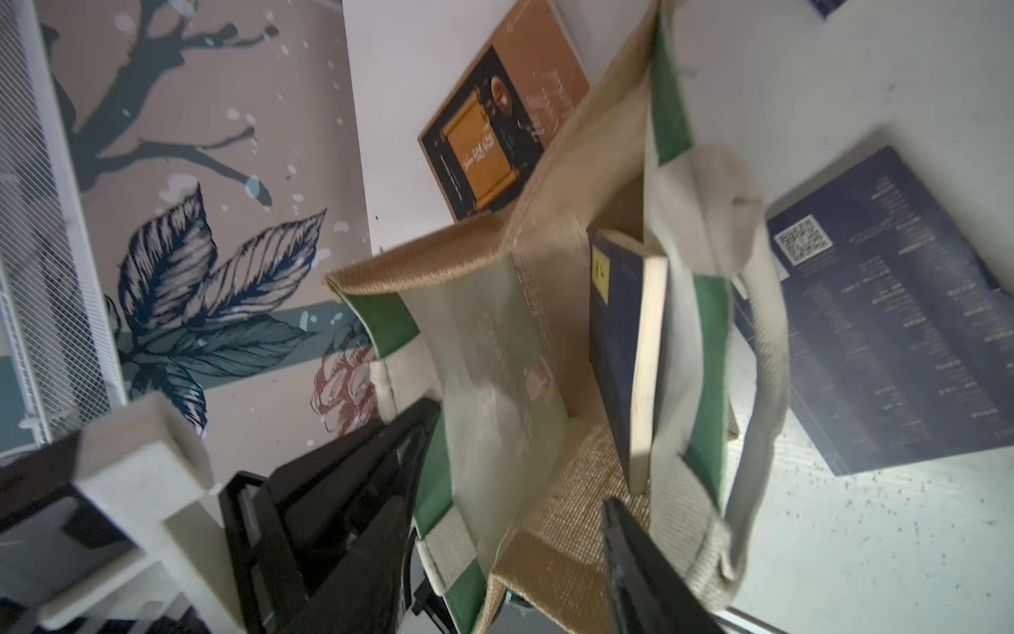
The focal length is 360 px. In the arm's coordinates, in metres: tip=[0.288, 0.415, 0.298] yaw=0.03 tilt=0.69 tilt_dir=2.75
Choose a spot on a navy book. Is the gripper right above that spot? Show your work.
Navy book: pixel (899, 307)
Where the gripper would land: (642, 378)
Offset right in the image ≈ 0.119 m
Offset up in the image ≈ 0.027 m
Image right, in the arm's axes = (cos(yaw), sin(yaw)) = (cos(0.03), sin(0.03)) = (1.000, 0.030)
Image up, in the arm's axes = (-sin(yaw), cos(yaw)) = (-0.030, 1.000)
Move = offset right × image right + offset up × image up = 0.119 × (1.000, 0.030) + 0.027 × (-0.030, 1.000) = (0.118, 0.031) m
New position = tip + move = (0.288, 0.415) + (0.118, 0.031) = (0.406, 0.446) m
Distance to move = √(0.118² + 0.031²) = 0.122 m
Lined up (within 0.02 m)? 0.122 ≥ 0.02, so no
